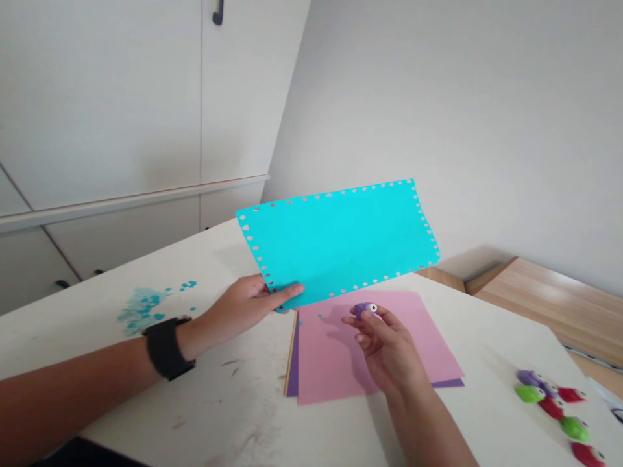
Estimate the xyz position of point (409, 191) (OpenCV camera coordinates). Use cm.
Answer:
(17.3, -9.8, 33.1)

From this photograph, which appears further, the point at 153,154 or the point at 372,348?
the point at 153,154

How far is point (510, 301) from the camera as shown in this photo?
33.52 inches

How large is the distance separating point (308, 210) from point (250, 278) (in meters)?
0.148

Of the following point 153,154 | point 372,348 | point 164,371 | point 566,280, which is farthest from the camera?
point 566,280

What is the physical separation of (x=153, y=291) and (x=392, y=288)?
1.566 ft

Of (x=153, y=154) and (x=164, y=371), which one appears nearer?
(x=164, y=371)

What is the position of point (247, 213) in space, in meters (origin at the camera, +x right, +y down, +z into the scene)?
(-0.075, -0.032, 0.261)

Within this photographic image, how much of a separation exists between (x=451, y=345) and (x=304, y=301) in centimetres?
35.3

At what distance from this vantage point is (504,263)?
33.39 inches

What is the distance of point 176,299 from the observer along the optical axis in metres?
0.364

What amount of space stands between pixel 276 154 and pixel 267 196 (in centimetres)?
29.9

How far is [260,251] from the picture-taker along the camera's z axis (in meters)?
0.287

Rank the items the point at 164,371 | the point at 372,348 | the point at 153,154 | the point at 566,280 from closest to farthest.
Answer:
the point at 164,371, the point at 372,348, the point at 153,154, the point at 566,280

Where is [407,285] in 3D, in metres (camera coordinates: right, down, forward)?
(0.260, 0.185, 0.512)

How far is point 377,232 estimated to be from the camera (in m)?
0.320

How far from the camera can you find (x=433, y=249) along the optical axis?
0.336 m

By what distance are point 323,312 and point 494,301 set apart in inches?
41.26

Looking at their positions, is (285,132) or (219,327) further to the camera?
(285,132)

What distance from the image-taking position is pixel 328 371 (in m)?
0.303

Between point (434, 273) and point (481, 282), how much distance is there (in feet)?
0.750

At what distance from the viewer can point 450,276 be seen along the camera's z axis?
1.078 metres

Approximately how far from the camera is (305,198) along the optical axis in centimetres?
28.8
